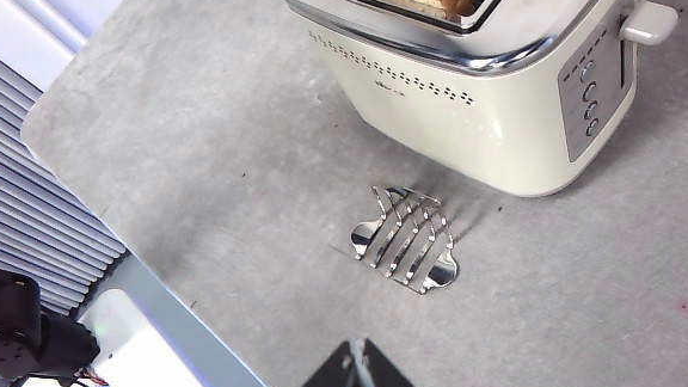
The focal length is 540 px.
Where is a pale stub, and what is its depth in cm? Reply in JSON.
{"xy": [649, 22], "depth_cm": 33.0}
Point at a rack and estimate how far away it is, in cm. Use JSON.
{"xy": [406, 240], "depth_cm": 48.7}
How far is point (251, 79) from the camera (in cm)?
66.2
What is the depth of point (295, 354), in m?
0.49
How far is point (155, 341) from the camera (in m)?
0.57
